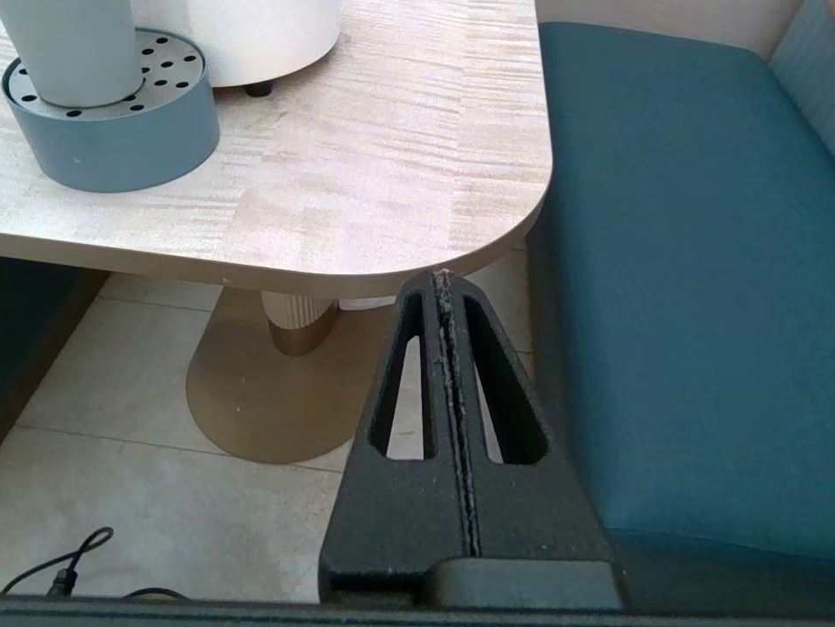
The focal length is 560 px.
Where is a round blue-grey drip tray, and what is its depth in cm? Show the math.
Position in the image: (119, 146)
Edges: (25, 137), (210, 91)
Apparent size = √((210 - 25)² + (137 - 91)²) = 191 px
True size ≈ 10.9 cm
Distance = focal length · true size / apparent size = 560 · 10.9 / 191 = 32.0 cm
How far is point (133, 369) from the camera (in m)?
1.06
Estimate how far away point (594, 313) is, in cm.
63.8
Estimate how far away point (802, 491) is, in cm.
50.8
